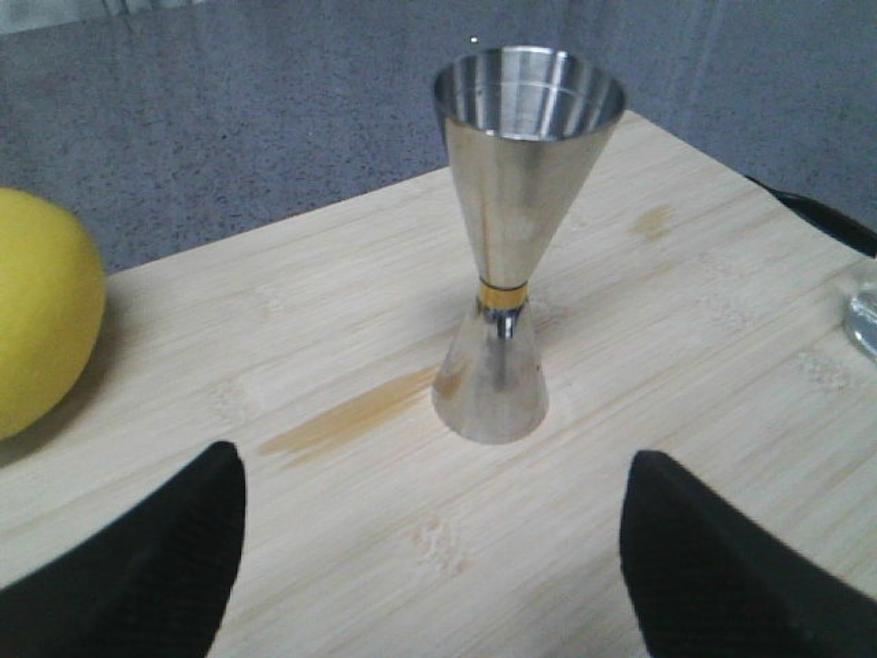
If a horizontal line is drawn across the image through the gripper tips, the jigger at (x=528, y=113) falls above it.
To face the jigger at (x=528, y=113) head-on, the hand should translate 2 cm to the right and 6 cm up.
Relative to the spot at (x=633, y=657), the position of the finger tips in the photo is higher.
